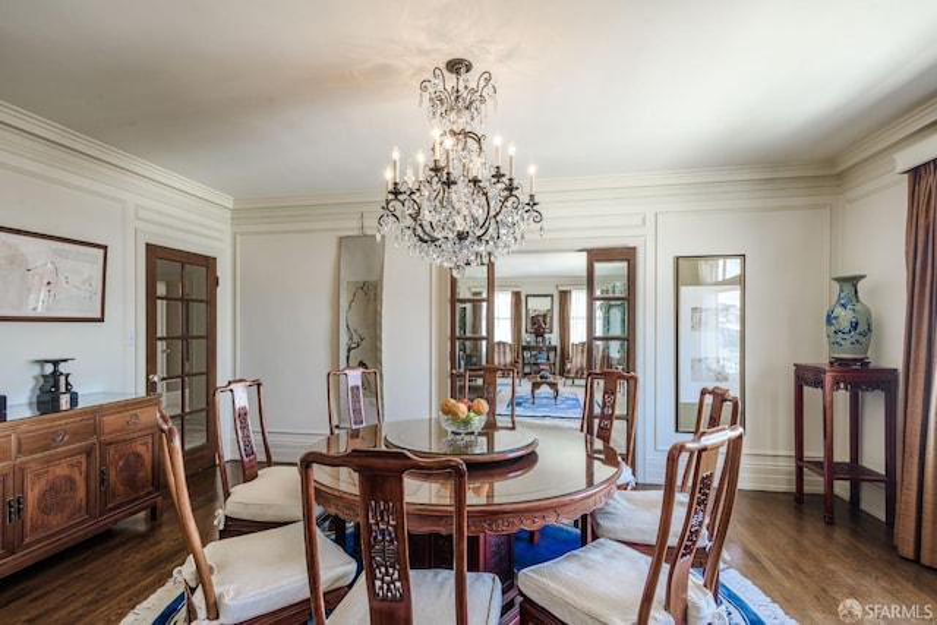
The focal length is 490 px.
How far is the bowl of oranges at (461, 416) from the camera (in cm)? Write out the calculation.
Edges: (440, 412), (488, 412)
Real span: about 23.4 cm
Span in the image = 488 - 440 = 48 px
Depth = focal length * real span / span in the image = 490 * 23.4 / 48 = 238.9 cm
